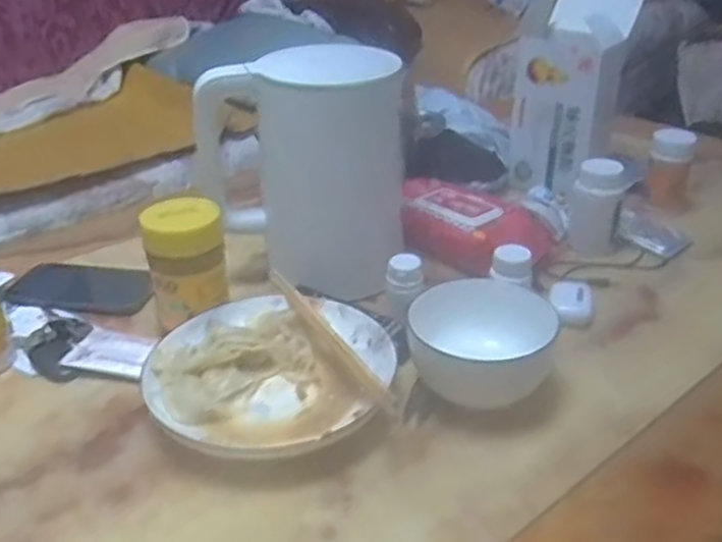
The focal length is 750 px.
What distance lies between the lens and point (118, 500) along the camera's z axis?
0.553 m

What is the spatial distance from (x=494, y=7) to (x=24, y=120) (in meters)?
1.263

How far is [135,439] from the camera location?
0.606 m

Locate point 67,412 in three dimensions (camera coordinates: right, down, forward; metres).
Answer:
(-0.246, 0.118, 0.635)

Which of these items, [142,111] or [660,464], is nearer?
[660,464]

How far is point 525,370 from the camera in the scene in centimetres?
60.6

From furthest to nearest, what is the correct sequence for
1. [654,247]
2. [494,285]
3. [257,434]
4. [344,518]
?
[654,247], [494,285], [257,434], [344,518]

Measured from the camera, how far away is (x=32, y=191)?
136.4 centimetres

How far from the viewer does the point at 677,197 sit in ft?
3.071

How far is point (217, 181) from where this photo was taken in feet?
2.566

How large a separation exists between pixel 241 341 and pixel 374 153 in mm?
243

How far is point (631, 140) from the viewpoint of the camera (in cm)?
110.2

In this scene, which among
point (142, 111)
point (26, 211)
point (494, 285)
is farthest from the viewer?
point (142, 111)

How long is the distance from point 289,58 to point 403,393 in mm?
341

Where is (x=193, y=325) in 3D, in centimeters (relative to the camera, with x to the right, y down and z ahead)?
(-15.4, 5.0, 69.5)

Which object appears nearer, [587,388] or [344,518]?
[344,518]

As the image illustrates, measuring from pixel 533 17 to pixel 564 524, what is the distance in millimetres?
676

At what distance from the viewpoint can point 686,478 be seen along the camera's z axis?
559 millimetres

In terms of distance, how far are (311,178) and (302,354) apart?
20.9 centimetres

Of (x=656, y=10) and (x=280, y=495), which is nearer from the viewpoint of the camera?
(x=280, y=495)

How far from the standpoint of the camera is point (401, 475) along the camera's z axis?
0.567 m

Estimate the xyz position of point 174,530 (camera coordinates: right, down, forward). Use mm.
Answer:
(-131, 182, 529)

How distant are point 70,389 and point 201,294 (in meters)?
0.138
